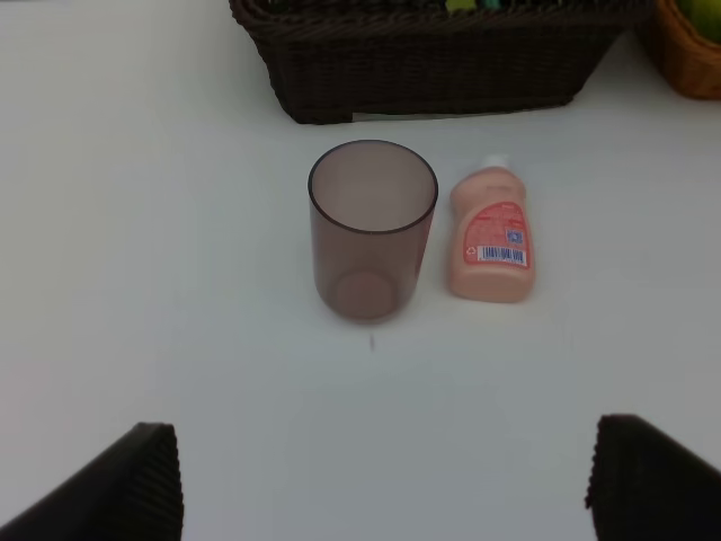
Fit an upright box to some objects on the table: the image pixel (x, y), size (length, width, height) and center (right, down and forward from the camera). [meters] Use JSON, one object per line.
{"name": "translucent brown cup", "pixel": [373, 204], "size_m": [0.065, 0.064, 0.097], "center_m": [0.005, -0.015, 0.396]}
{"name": "pink bottle", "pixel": [491, 257], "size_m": [0.094, 0.050, 0.031], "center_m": [0.084, -0.024, 0.449]}

